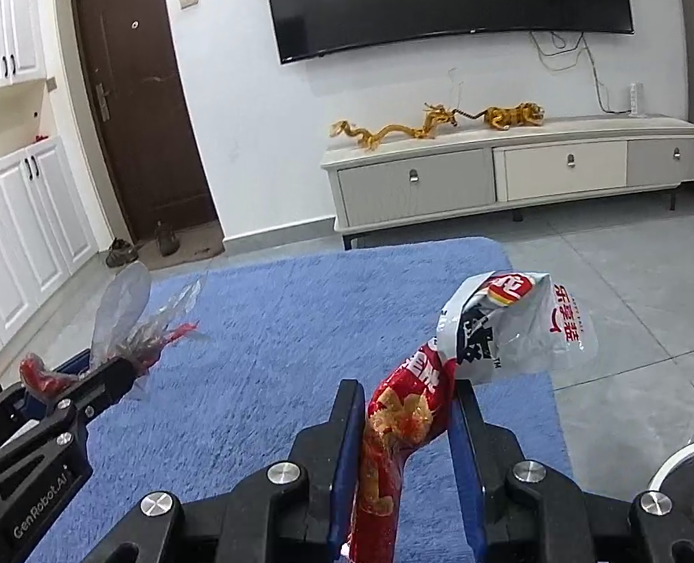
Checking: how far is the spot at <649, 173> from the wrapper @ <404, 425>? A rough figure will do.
Around 1869 mm
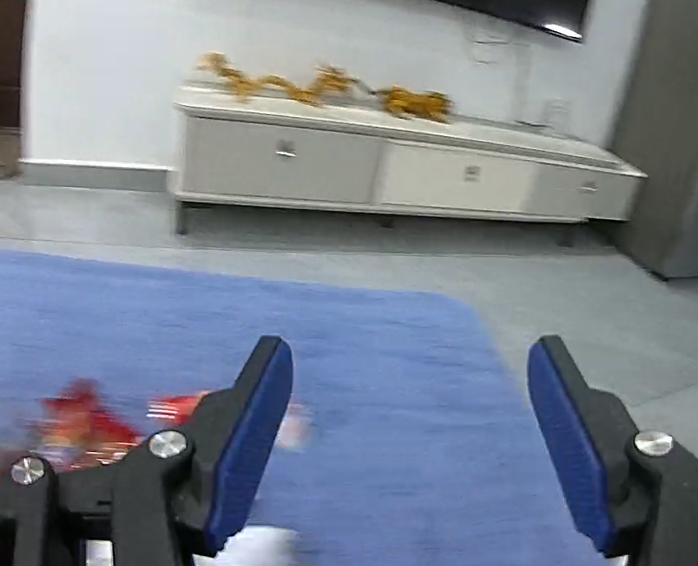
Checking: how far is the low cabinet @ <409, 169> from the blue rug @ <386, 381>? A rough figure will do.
Around 1223 mm
